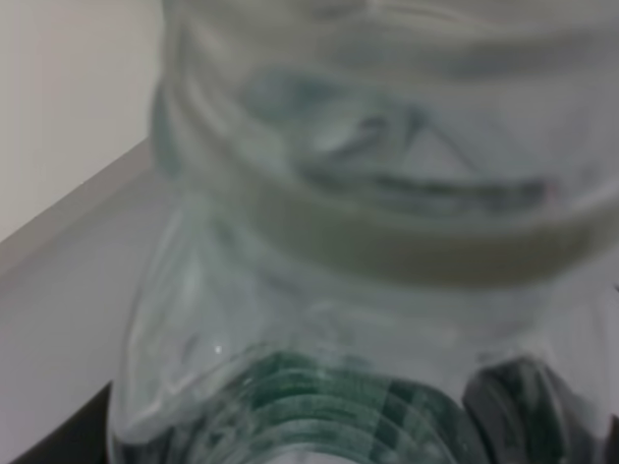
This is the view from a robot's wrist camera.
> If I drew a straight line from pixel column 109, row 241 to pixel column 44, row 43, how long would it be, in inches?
5.1
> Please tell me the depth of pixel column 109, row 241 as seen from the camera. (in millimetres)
321
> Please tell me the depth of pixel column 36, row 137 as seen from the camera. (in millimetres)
247
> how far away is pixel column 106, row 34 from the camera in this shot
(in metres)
0.229
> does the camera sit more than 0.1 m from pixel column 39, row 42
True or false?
true
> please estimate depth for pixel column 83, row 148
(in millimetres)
273
